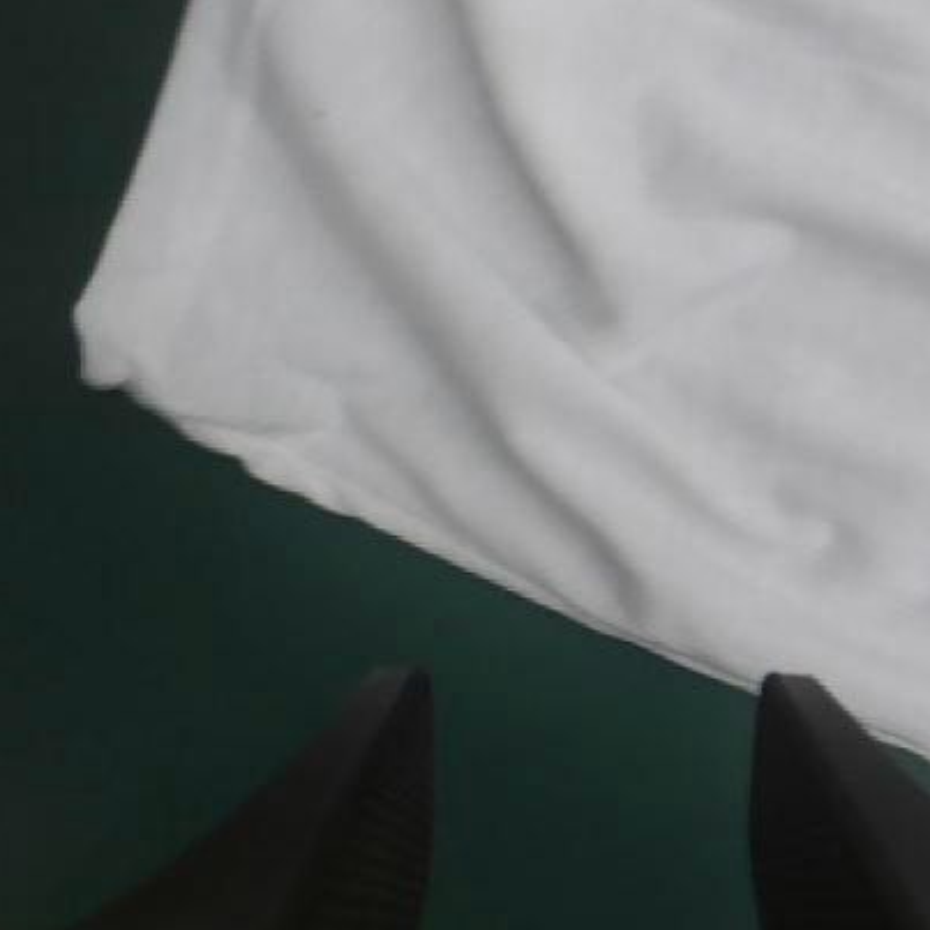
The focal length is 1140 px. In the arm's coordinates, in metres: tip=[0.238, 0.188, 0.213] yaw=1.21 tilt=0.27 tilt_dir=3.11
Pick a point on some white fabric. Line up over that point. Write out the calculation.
White fabric: at (825, 312)
Where the gripper would land: (636, 538)
Gap right in the image ≈ 0.039 m
Gap up in the image ≈ 0.051 m
Image right, in the arm's axes = (cos(yaw), sin(yaw)) = (cos(1.21), sin(1.21)) = (0.353, 0.936)
Image up, in the arm's axes = (-sin(yaw), cos(yaw)) = (-0.936, 0.353)
Move = gap right · image right + gap up · image up = 0.039 · (0.353, 0.936) + 0.051 · (-0.936, 0.353) = (-0.034, 0.055) m
New position = tip + move = (0.238, 0.188) + (-0.034, 0.055) = (0.204, 0.243) m
Distance to move = √((-0.034)² + 0.055²) = 0.065 m
Lined up before the move (within 0.02 m)? 0.065 ≥ 0.02, so no
